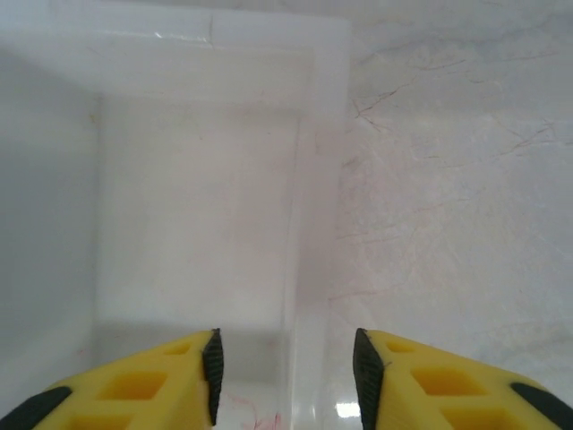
<question>In this picture, how far from the camera is point (278,399) (centimeters)? Format: JSON</question>
<answer>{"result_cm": 19.1}</answer>
<question>Would you say point (187,95) or point (49,118) is farther from the camera? Format: JSON</question>
<answer>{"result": "point (187,95)"}</answer>
<question>From the camera, how far is point (458,222) (centimeters)? Format: JSON</question>
<answer>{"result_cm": 18.3}</answer>
<question>Camera distance of point (472,313) (centimeters)? Format: JSON</question>
<answer>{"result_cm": 18.8}</answer>
<question>Can you tell how much farther the camera is from point (368,85) than from point (369,379) (centimeters)? Format: JSON</question>
<answer>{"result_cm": 9.7}</answer>
